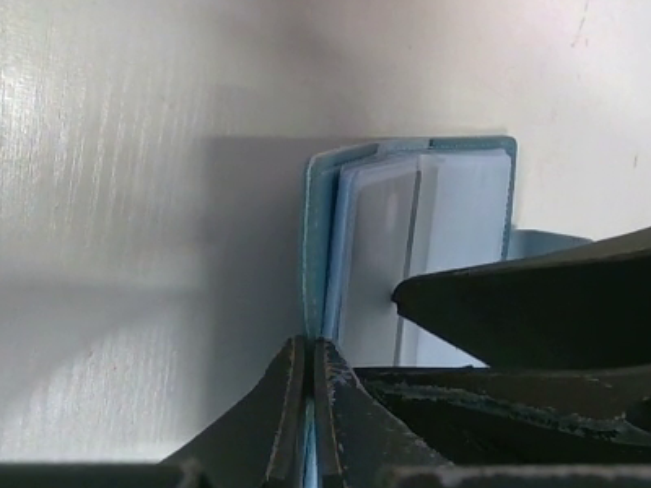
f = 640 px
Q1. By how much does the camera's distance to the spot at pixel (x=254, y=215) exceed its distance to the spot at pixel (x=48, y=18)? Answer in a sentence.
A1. The gap is 48mm.

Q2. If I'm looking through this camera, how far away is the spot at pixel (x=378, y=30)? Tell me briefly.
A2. 195mm from the camera.

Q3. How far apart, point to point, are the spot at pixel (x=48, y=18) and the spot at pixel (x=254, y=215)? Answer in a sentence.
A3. The distance is about 70mm.

